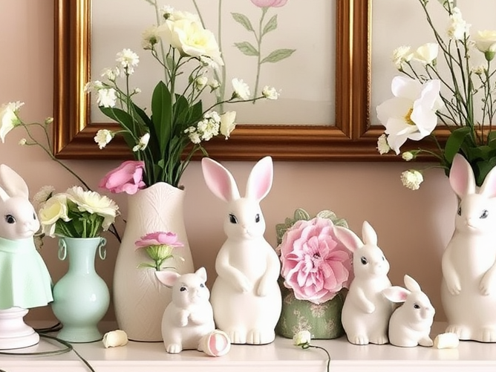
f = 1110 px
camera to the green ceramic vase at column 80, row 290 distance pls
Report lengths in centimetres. It's 158 centimetres away.
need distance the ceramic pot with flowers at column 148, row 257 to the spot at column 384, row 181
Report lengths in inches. About 15 inches apart.
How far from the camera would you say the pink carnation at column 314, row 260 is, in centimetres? The camera is 156 centimetres from the pink carnation at column 314, row 260.
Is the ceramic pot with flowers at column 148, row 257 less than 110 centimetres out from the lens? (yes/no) no
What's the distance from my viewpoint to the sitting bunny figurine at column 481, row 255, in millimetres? Looks like 1581 millimetres.
